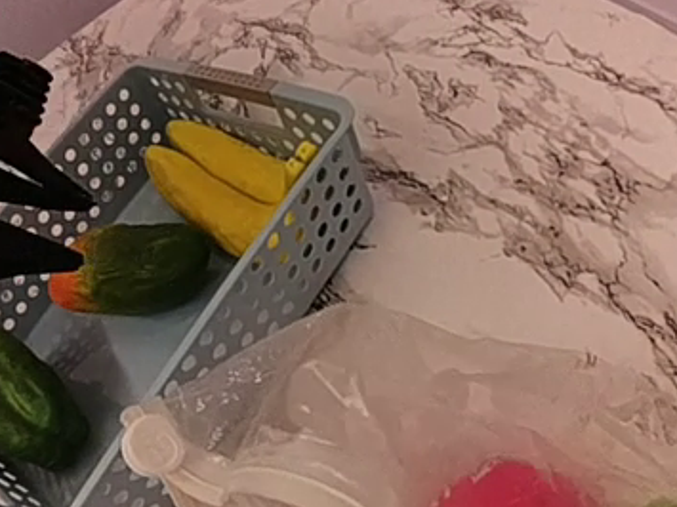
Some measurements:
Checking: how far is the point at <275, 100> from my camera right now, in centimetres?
38.1 centimetres
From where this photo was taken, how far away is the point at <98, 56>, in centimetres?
65.1 centimetres
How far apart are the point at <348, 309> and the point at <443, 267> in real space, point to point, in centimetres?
6.0 centimetres
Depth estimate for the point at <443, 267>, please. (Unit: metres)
0.376 metres
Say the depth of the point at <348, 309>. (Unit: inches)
14.6 inches
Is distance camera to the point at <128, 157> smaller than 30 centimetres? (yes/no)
no
